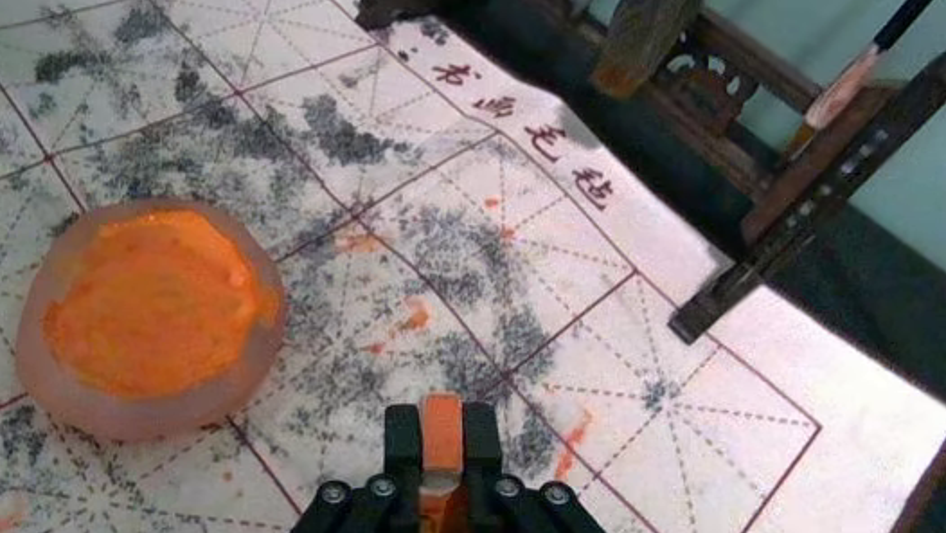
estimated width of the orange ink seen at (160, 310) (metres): 0.076
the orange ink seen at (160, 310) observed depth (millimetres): 263
